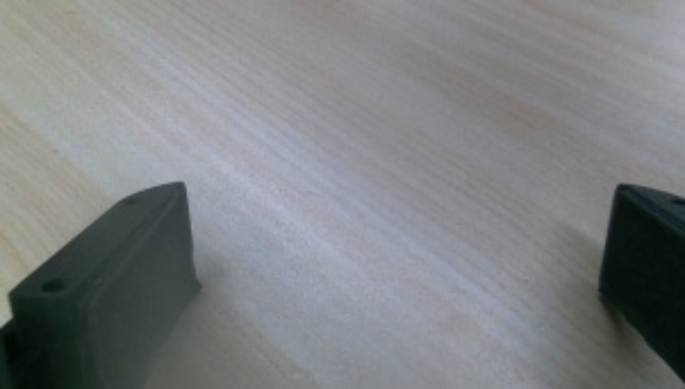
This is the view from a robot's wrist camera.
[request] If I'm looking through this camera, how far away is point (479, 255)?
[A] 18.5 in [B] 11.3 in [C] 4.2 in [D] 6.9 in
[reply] [C]
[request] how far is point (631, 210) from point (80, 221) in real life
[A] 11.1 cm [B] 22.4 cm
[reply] [A]
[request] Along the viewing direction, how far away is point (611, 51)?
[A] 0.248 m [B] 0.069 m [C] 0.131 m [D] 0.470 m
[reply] [C]
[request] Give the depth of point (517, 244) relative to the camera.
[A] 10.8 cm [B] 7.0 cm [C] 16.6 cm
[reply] [A]
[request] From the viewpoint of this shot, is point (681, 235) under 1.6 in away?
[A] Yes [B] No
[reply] [B]
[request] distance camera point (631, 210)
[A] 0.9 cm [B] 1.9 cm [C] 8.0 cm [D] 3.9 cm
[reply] [C]
